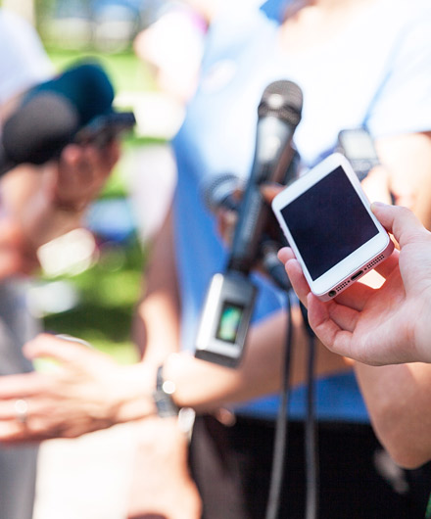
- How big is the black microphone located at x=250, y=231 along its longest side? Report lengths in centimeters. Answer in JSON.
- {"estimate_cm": 23.8}
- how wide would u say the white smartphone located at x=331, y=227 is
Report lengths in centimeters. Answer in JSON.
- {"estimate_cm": 6.4}
